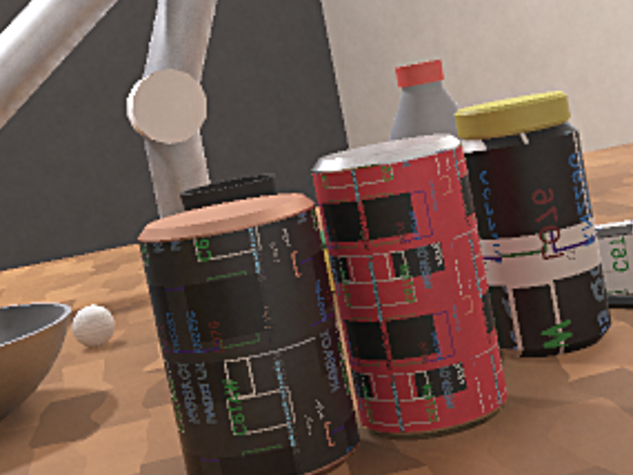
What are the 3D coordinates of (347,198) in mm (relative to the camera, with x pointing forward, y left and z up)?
(480, -13, 16)

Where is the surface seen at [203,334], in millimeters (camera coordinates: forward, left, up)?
(457, 44, -37)

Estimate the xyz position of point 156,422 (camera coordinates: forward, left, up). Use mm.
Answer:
(602, 81, -94)

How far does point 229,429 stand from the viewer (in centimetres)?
46.1

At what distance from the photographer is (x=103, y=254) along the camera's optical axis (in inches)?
54.66

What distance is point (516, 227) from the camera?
56.5cm

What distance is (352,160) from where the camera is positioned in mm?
478

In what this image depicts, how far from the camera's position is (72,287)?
1.158 meters

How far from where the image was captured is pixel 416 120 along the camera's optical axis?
0.720 meters

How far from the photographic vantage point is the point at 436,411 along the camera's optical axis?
0.485 metres

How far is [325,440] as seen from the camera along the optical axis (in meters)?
0.469

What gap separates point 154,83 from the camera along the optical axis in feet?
3.474
